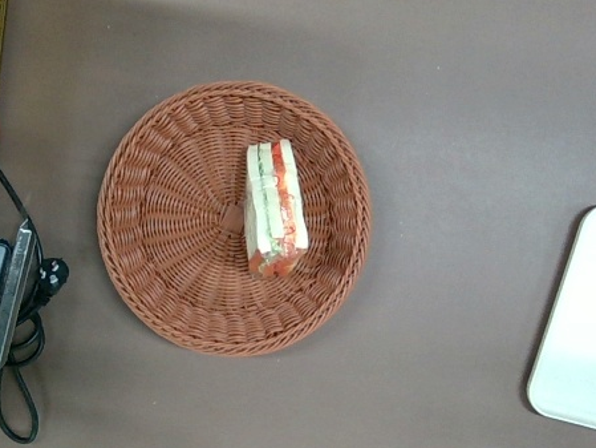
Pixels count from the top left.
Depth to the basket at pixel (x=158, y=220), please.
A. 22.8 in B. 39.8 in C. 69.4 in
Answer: A
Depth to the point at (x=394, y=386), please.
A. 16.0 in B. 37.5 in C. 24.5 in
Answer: C
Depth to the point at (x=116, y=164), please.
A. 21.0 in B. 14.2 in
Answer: A
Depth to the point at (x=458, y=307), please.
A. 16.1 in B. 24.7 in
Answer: B
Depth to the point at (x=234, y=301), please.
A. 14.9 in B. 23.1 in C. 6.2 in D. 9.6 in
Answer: B
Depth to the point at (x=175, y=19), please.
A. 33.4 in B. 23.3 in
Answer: B
